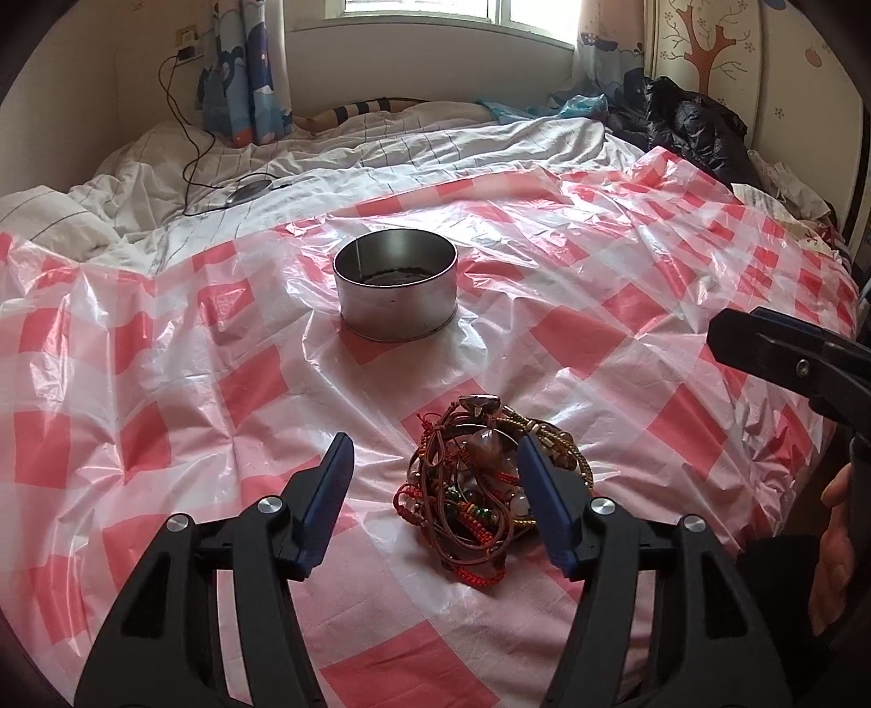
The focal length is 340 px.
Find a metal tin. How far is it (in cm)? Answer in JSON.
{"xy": [412, 259], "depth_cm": 29.9}
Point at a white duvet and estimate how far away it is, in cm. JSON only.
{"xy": [313, 178], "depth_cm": 54.5}
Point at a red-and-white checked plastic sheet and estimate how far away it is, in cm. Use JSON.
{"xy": [185, 389], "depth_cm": 20.3}
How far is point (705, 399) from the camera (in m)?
0.179
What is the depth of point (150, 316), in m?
0.239
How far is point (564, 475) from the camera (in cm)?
8.9
